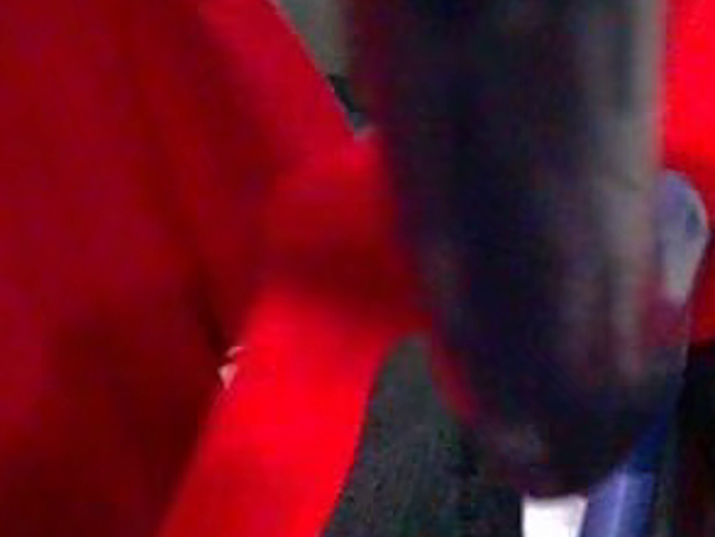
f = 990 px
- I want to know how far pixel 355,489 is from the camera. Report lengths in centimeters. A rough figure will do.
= 7
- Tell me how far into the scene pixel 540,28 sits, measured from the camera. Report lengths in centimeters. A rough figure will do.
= 6
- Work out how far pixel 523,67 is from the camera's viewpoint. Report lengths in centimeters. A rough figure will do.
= 7
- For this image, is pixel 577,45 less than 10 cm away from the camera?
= Yep
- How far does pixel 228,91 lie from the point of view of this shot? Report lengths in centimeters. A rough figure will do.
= 38
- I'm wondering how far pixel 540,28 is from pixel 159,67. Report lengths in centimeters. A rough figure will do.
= 32
